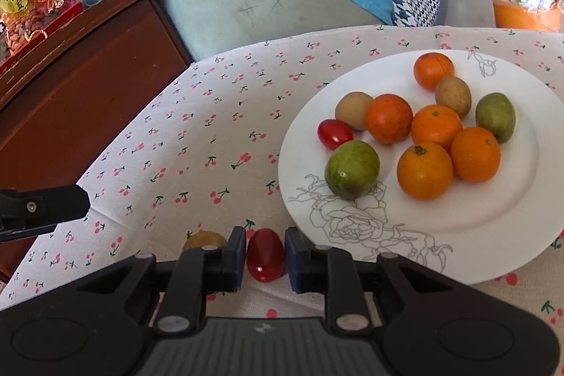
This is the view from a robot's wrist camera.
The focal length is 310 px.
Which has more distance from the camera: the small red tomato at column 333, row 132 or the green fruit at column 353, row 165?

the small red tomato

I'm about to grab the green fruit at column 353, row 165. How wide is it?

3.1 centimetres

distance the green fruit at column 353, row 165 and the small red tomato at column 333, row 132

4.4 centimetres

